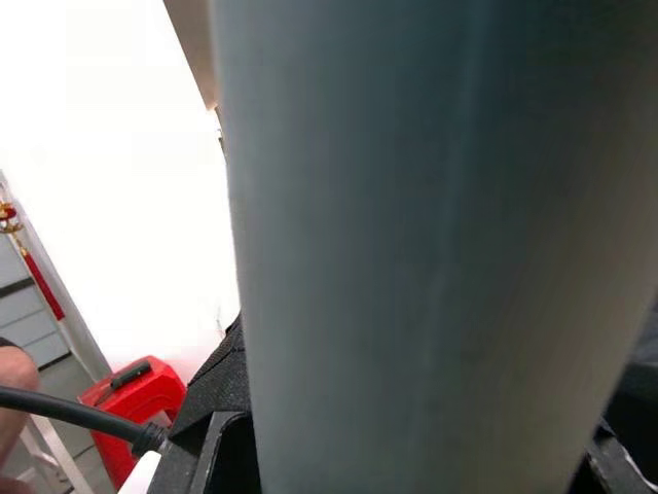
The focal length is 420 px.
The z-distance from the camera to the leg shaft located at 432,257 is 5 centimetres.
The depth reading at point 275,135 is 5 centimetres.
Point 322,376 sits 6 centimetres from the camera.
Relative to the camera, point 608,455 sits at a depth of 6 centimetres.
